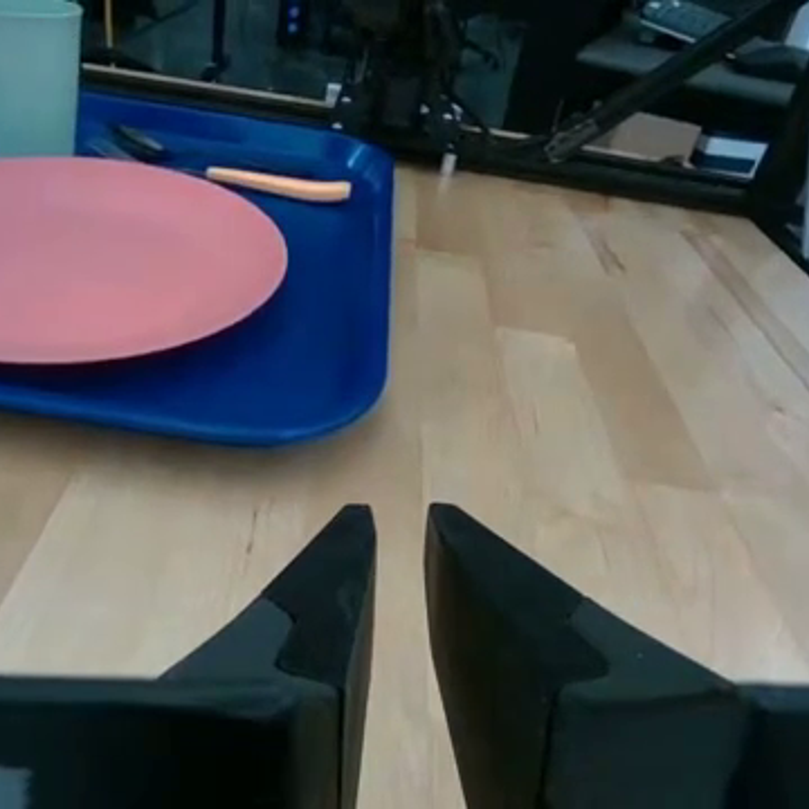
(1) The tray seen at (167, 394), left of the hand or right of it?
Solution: Left
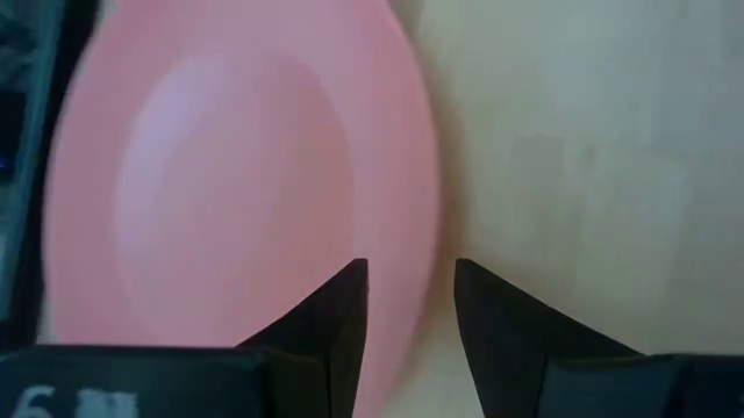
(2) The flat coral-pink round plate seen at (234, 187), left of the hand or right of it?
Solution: Left
